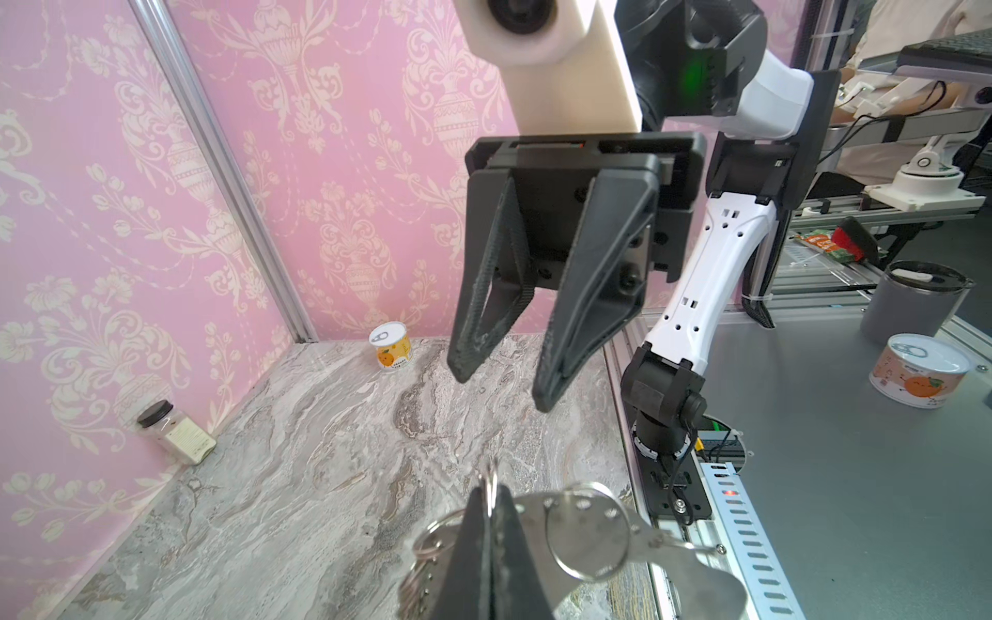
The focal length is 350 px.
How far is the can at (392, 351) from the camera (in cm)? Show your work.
Physical size ≈ 9.1 cm
Endpoints: (384, 323), (397, 368)
Apparent size = √((397 − 384)² + (368 − 323)²) = 47 px
Depth = focal length × physical size / apparent size = 350 × 9.1 / 47 = 67.8 cm
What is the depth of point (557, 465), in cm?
48.9
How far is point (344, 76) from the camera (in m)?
0.60
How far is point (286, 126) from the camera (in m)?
0.65
